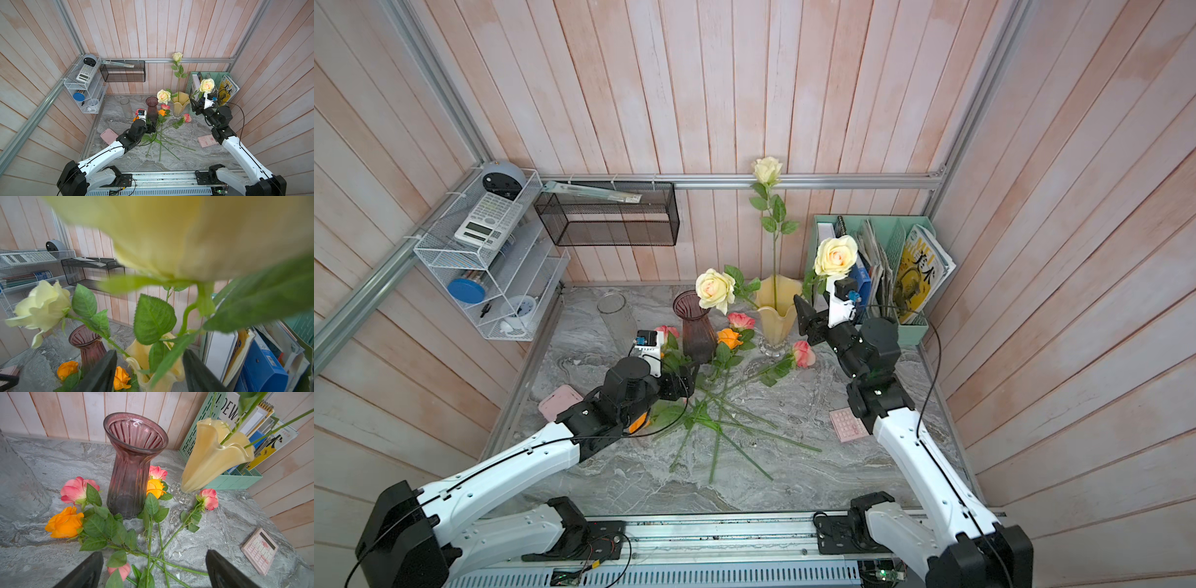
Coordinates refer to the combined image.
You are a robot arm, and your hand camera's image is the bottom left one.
Measured sideways from the fingers, the position of the pink roses at 76,490 is 0.186 m to the left.
Judging by eye, the pink roses at 76,490 are 0.263 m from the camera.
